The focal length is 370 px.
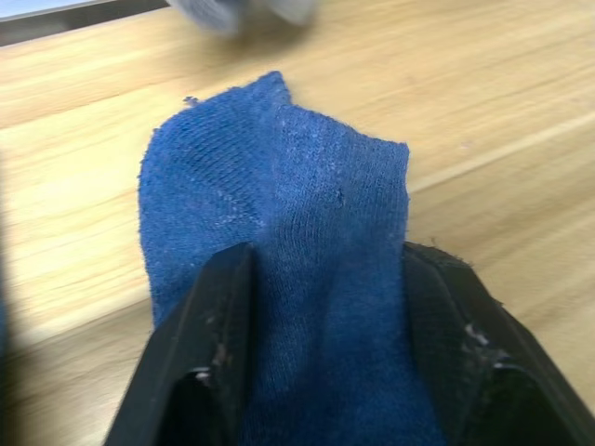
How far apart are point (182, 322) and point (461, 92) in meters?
0.130

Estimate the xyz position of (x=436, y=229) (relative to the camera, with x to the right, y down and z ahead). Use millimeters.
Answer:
(44, 3, 115)

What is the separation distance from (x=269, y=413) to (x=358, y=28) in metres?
0.141

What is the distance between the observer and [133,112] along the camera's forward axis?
125mm

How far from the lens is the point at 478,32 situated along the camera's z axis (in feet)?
0.500

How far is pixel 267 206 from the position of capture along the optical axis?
0.095 m

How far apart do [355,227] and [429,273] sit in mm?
22

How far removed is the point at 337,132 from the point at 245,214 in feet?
0.106

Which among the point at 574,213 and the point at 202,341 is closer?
the point at 202,341

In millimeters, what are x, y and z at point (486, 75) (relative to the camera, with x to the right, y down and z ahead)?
(75, -56, 143)

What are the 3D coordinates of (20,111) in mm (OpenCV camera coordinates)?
(-92, -36, 121)

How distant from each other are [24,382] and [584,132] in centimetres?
19.6

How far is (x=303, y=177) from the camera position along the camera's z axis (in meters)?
0.094

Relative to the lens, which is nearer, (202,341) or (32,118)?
(202,341)

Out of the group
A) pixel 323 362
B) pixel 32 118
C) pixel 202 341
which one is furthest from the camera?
pixel 32 118

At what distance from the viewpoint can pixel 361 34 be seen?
5.76 inches

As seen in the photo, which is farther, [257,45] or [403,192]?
[257,45]

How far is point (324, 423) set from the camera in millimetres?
83

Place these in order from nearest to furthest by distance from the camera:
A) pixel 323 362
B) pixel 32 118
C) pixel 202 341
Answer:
pixel 202 341 → pixel 323 362 → pixel 32 118

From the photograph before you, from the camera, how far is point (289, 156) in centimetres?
9.8

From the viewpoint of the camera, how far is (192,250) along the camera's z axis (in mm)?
94

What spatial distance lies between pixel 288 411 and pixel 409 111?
10.7cm

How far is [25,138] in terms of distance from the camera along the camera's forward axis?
0.118m
